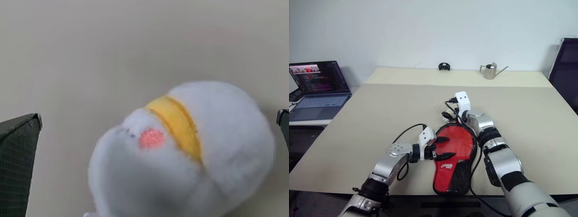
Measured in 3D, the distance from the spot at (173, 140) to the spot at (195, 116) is 1 cm.
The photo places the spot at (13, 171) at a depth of 8 cm.
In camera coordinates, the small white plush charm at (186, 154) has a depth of 12 cm.
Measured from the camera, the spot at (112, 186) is 13 cm away.
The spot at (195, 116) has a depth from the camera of 13 cm.
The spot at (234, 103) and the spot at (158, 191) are 4 cm apart.
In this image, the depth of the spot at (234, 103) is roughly 13 cm.
